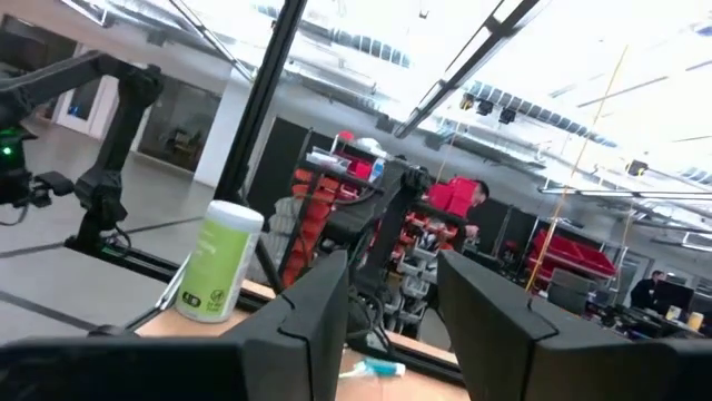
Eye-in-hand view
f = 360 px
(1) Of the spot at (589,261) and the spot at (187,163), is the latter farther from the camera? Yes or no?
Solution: yes
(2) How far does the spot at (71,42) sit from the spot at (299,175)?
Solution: Somewhere around 14.9ft.
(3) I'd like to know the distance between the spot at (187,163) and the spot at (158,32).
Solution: I get 6.3ft.
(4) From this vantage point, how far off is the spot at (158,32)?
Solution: 17.0ft, roughly.
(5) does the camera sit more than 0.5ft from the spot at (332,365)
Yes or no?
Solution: no
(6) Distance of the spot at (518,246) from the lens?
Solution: Looks like 15.8ft.
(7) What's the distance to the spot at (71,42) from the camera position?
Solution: That's 16.1ft.
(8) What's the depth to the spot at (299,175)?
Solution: 9.2ft or so.
